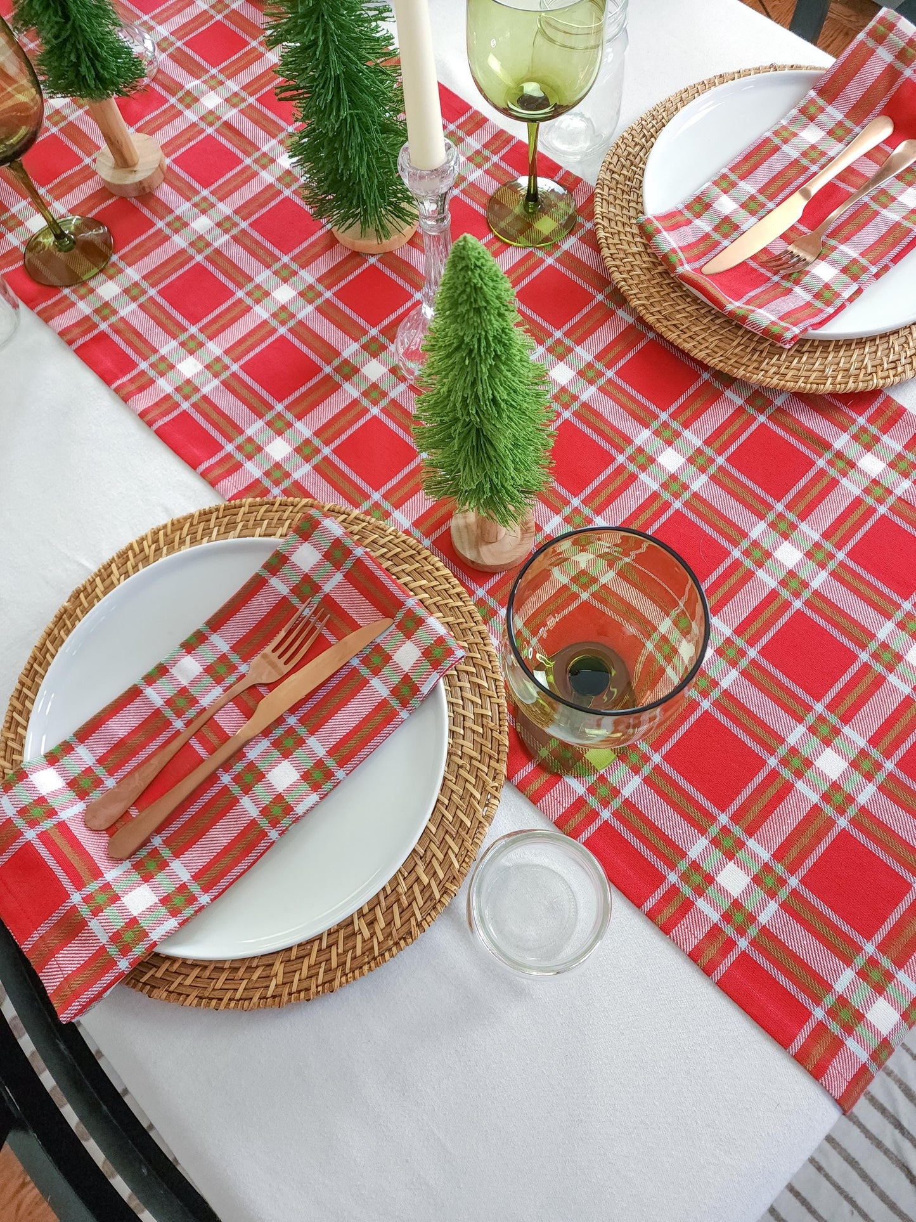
the white ceramic plate at <308, 847> distance to camera: 834 mm
the amber drinking glass at <599, 644> ↔ the white ceramic plate at <308, 847> distance: 218 mm
the amber drinking glass at <599, 644> z distance from camera: 875 mm
depth to the rose gold cutlery at <246, 735>: 850 mm
distance from the copper fork at <254, 676> to the rose gold cutlery at <246, 735>: 39 mm
